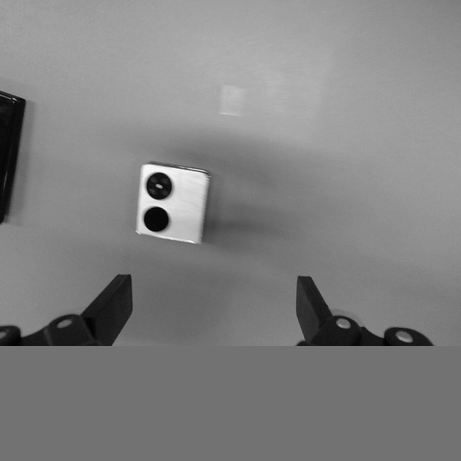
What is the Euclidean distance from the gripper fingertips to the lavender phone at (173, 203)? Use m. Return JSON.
{"result_m": 0.16}
